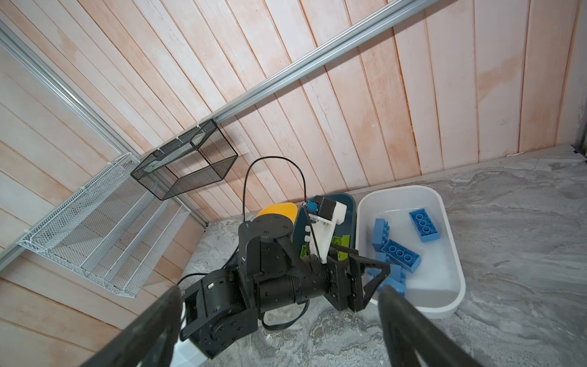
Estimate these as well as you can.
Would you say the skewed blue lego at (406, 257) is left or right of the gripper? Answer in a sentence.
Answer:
Relative to the gripper, the skewed blue lego at (406, 257) is on the right.
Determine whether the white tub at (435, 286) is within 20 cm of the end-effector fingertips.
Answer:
no
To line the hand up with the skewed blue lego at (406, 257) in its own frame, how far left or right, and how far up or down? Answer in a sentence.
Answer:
It's 0.256 m to the right and 0.233 m down in the gripper's frame.
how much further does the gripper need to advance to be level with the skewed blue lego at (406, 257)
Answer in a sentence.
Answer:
The along-axis distance from the fingertips to the skewed blue lego at (406, 257) works out to 0.251 m.
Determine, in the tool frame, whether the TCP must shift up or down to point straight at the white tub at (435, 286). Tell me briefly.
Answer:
Go down.
